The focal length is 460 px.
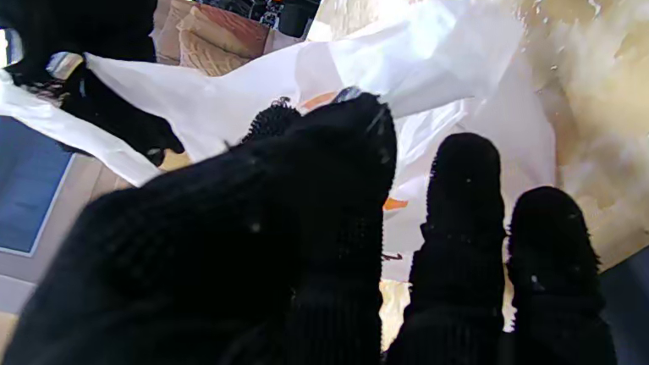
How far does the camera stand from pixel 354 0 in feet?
2.24

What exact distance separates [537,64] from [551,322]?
232mm

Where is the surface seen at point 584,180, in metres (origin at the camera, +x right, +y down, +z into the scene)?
(0.136, -0.001, 0.249)

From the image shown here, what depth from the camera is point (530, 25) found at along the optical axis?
0.31m

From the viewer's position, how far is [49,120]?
0.664 ft

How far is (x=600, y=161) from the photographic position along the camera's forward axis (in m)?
0.24

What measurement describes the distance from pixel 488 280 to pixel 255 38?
1166 millimetres

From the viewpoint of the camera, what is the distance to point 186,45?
40.53 inches

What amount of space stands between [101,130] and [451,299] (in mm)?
186

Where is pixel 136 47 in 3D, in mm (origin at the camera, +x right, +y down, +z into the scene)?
(-110, -79, 263)

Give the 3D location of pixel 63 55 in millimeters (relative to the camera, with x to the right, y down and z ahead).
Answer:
(-111, -54, 190)

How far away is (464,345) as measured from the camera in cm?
10.8

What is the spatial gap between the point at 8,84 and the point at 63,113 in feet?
0.08

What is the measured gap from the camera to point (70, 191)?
608 millimetres

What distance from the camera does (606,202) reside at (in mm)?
234

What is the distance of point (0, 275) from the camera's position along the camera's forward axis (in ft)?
1.61

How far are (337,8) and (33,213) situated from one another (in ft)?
1.79
